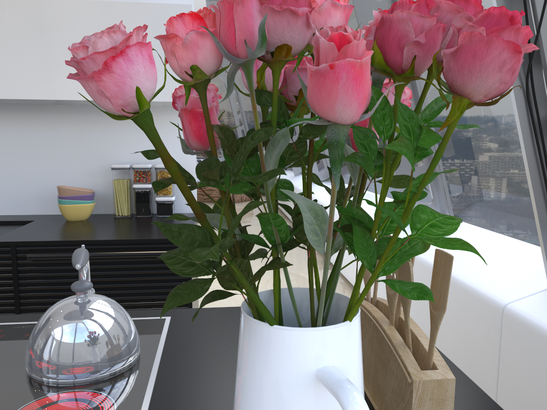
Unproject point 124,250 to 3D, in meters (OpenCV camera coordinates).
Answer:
(-0.69, 0.21, 2.20)

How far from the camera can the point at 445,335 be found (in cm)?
249

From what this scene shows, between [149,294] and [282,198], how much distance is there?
1854mm

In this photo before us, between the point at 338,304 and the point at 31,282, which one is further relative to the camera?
the point at 31,282

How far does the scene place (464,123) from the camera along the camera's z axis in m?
2.89

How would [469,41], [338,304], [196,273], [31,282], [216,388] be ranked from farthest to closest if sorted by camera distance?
[31,282] → [216,388] → [338,304] → [196,273] → [469,41]

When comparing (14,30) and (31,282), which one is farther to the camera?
(14,30)

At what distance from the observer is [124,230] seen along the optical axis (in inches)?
94.7

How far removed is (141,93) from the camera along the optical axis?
287 millimetres

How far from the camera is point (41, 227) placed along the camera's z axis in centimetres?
246

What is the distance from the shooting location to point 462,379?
0.91 meters

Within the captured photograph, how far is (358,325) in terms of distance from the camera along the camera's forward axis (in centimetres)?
45

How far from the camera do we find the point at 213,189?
10103 millimetres

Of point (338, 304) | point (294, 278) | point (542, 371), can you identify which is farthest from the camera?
point (294, 278)

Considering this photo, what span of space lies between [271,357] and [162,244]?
6.12 feet

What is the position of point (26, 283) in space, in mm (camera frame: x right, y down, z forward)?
(-1126, 357, 2164)

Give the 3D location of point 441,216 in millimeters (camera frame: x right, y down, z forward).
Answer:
(122, 8, 344)

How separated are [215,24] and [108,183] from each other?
2712 millimetres

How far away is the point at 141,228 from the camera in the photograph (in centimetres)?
247

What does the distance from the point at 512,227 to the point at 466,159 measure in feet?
1.72

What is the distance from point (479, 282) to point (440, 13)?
6.85ft

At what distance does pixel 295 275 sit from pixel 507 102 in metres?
2.76

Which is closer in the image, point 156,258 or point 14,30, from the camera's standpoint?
point 156,258
